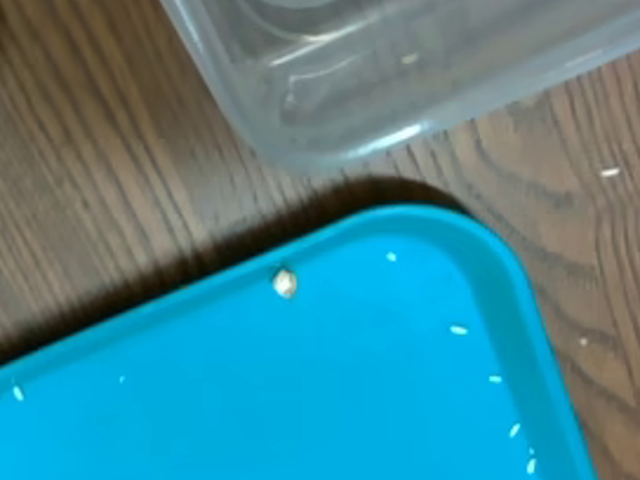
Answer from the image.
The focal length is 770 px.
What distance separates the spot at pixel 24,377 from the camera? 26 centimetres
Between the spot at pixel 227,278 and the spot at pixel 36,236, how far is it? 7 centimetres
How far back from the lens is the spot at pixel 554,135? 28 centimetres
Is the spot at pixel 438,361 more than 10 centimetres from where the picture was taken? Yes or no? yes
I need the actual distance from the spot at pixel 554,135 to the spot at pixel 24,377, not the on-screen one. 20 centimetres
